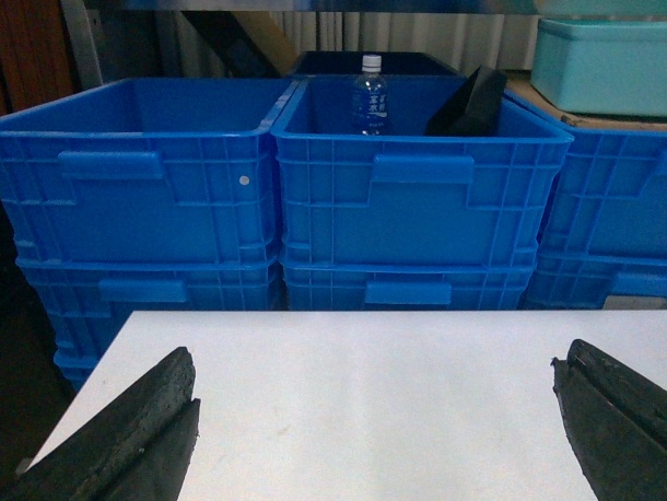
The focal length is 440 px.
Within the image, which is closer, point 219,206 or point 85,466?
point 85,466

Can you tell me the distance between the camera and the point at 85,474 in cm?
6.3

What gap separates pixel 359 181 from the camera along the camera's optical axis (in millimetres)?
475

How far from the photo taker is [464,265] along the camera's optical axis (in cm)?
52.7

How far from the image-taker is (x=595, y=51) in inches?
20.80

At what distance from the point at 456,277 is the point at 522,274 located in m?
0.080

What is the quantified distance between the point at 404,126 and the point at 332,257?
0.427m

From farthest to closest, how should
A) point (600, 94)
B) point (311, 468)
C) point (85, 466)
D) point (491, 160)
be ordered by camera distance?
point (600, 94) > point (491, 160) > point (311, 468) > point (85, 466)

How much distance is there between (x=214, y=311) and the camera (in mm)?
536

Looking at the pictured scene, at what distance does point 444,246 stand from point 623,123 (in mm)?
268

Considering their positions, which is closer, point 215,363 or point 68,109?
point 215,363

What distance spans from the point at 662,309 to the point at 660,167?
0.208 metres

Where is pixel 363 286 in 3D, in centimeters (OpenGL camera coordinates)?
(3.7, -4.4, -54.0)

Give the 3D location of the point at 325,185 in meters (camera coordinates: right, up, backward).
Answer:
(-0.009, 0.070, -0.480)

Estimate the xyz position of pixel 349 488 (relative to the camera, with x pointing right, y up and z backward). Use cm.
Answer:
(1.2, -18.5, -33.7)

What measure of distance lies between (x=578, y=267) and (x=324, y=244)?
1.079 ft

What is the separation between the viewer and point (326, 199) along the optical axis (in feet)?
1.603

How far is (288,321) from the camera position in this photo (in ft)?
1.707

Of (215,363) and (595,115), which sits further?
(595,115)

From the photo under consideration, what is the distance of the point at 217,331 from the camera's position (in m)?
0.503

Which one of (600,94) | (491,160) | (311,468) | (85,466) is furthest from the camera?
(600,94)

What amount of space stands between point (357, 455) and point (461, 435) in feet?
0.310

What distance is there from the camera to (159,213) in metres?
0.492
